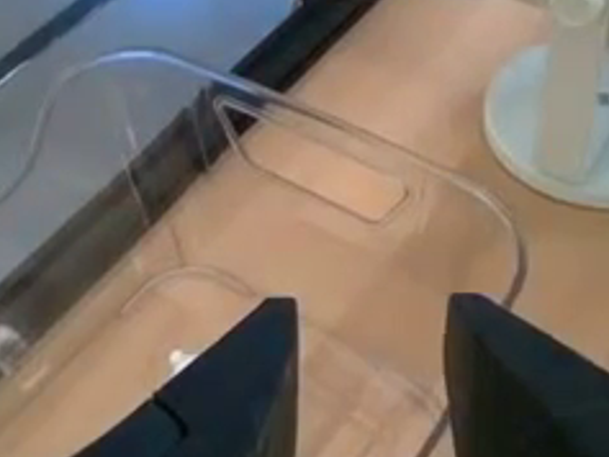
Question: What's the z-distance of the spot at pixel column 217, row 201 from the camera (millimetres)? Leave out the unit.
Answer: 384

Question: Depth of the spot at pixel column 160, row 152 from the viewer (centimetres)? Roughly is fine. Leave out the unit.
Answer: 39

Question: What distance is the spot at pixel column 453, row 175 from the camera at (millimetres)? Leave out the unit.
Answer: 377

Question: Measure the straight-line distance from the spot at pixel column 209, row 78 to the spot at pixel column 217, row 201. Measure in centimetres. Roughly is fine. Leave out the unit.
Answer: 7

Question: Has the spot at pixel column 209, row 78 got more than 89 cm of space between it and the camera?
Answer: Nope.

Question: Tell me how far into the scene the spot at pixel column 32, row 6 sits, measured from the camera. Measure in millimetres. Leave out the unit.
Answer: 2005

